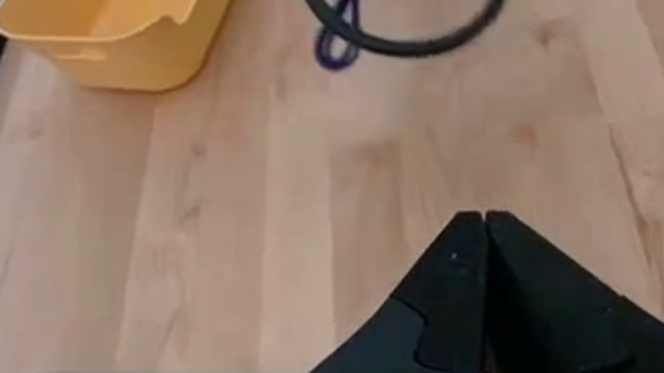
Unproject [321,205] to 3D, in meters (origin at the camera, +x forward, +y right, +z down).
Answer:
(0.440, -0.005, 0.012)

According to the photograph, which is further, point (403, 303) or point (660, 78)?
point (660, 78)

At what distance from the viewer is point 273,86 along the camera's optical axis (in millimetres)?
501

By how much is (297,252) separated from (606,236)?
19.0cm

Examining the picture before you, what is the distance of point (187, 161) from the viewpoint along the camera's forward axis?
49.0 cm

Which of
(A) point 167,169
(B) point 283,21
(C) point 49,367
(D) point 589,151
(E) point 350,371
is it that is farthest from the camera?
(B) point 283,21

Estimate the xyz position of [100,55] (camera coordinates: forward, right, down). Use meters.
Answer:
(0.491, -0.164, -0.095)

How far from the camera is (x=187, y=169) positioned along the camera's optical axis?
487 millimetres

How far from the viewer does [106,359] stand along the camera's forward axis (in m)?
0.433

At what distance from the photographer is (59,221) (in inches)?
19.58

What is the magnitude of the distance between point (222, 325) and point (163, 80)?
0.200 m

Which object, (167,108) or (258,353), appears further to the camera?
(167,108)

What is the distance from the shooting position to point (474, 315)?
7.0cm

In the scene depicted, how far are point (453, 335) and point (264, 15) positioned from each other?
0.503m

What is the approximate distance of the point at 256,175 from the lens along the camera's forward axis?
1.529 ft

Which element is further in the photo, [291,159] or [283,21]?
[283,21]

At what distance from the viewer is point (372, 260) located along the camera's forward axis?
0.409 meters

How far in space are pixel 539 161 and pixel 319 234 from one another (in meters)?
0.148

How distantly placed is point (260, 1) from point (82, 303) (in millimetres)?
268

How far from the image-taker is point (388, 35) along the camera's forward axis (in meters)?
0.493

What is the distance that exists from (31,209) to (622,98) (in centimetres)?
42.5

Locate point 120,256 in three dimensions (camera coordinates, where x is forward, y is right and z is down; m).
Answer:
(0.468, -0.139, 0.046)

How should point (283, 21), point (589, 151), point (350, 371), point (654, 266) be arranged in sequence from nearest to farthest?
point (350, 371) → point (654, 266) → point (589, 151) → point (283, 21)
